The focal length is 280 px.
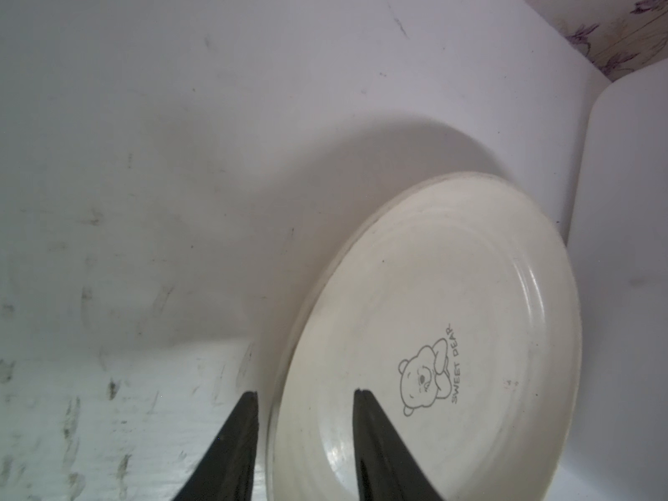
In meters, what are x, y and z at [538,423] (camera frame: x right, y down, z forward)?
(0.130, 0.104, 0.195)

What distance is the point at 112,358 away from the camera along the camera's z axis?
3.66 inches

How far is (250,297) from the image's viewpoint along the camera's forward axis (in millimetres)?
115

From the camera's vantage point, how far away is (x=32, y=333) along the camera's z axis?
0.082 metres

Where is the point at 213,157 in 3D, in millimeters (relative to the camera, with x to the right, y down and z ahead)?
(-47, -34, 105)

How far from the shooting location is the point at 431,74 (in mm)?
154

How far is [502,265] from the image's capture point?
17.8 cm

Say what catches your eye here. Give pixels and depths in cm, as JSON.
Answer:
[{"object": "cream plate", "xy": [454, 303], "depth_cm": 16.9}]

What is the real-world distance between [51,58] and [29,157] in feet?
0.098

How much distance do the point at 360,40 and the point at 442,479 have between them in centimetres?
23.2

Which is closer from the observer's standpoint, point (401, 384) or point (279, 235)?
point (279, 235)

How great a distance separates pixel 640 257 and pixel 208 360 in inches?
9.53

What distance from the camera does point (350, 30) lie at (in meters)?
0.129

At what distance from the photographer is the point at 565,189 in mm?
221

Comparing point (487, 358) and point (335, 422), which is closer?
point (335, 422)

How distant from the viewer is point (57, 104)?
0.081 m

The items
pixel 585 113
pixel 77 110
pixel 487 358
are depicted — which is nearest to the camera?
pixel 77 110

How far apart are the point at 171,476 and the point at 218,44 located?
0.516 feet
